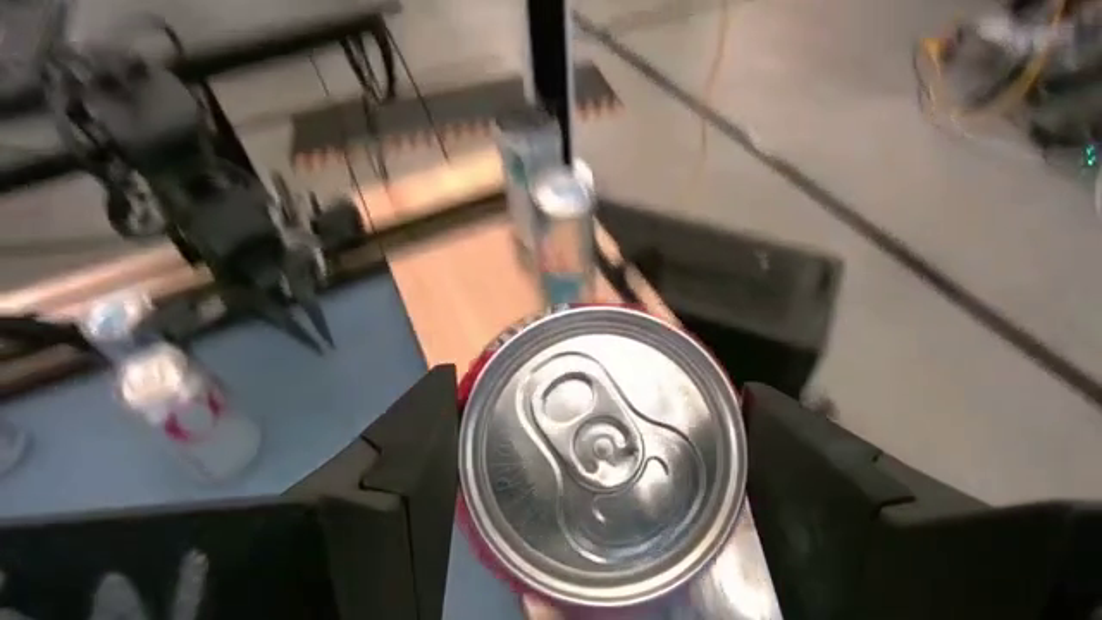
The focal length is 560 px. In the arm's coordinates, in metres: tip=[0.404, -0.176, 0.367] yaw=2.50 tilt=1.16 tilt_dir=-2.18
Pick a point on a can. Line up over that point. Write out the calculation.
Can: at (169, 390)
Where the gripper would land: (612, 407)
Gap right in the image ~ -0.319 m
Gap up in the image ~ 0.192 m
Image right, in the arm's axes = (cos(yaw), sin(yaw)) = (cos(2.50), sin(2.50)) = (-0.801, 0.598)
Image up, in the arm's axes = (-sin(yaw), cos(yaw)) = (-0.598, -0.801)
Move = gap right * image right + gap up * image up = -0.319 * (-0.801, 0.598) + 0.192 * (-0.598, -0.801) = (0.141, -0.345) m
Target = tip + move = (0.404, -0.176) + (0.141, -0.345) = (0.545, -0.521) m
Length of the move = sqrt(0.141**2 + (-0.345)**2) = 0.373 m
Lined up to begin with (within 0.02 m)? 0.373 >= 0.02, so no
